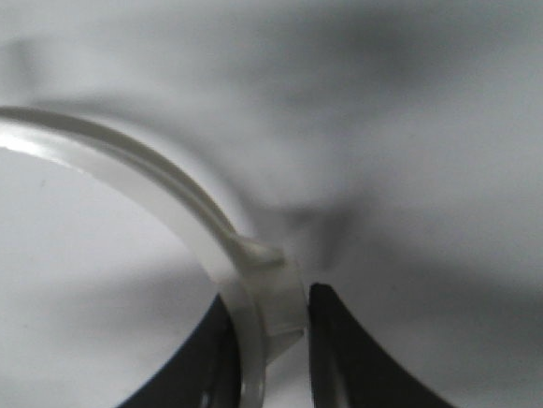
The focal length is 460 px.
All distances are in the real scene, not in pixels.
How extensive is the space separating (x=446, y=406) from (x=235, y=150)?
0.083 m

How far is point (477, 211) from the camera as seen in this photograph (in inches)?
5.19

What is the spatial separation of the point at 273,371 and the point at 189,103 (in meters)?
0.085

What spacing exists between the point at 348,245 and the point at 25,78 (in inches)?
3.92

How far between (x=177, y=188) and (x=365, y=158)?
0.058m

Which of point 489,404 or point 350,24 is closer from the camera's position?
point 350,24

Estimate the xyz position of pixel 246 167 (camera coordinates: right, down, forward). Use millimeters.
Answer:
(-7, -10, 129)

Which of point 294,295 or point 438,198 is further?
point 438,198

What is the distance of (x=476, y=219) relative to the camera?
132mm

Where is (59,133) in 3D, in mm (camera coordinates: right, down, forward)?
(-41, -14, 89)

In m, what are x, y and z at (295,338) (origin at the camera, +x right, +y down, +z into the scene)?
(0.005, 0.027, 0.092)

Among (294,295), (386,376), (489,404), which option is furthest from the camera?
(489,404)

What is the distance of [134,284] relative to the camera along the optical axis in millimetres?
137

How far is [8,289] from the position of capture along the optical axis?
138 mm

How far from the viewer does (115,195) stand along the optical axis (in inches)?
5.15

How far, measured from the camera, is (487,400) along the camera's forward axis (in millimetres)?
146

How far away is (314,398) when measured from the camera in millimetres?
69

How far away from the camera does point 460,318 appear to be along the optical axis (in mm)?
140

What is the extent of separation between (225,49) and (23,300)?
95 mm

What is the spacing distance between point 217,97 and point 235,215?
0.109 feet

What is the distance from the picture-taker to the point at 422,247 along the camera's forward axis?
0.134 m

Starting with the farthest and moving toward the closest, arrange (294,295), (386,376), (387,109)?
1. (387,109)
2. (294,295)
3. (386,376)
